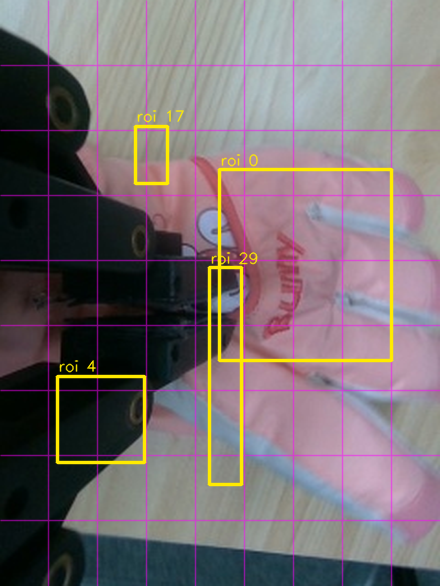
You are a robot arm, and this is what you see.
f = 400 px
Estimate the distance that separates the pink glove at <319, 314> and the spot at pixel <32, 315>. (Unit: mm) Straight line: 91 millimetres.
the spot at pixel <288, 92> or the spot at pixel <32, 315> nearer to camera Closer: the spot at pixel <32, 315>
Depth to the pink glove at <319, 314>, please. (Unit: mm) The pink glove at <319, 314> sits about 139 millimetres away.
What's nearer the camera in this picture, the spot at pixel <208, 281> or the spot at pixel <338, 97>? The spot at pixel <208, 281> is closer.
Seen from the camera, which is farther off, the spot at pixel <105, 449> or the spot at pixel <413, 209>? The spot at pixel <413, 209> sits farther back.
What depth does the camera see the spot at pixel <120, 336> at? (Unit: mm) Roughly 79 millimetres.
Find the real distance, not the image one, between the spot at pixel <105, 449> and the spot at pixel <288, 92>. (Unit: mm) Approximately 132 millimetres.
